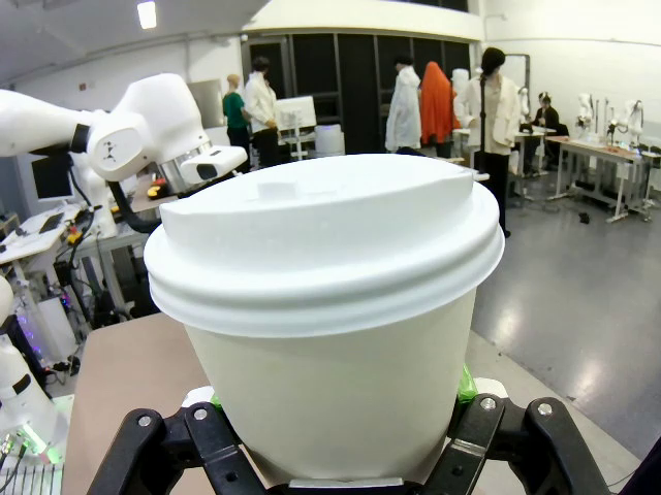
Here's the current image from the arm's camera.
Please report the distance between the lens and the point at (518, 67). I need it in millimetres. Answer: about 5820mm
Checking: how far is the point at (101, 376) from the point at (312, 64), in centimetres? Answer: about 615.1cm
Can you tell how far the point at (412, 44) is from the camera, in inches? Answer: about 239.9in
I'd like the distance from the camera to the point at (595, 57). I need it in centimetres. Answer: about 436.3cm
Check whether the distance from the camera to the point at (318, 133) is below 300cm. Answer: no
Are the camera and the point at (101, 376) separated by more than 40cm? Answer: yes
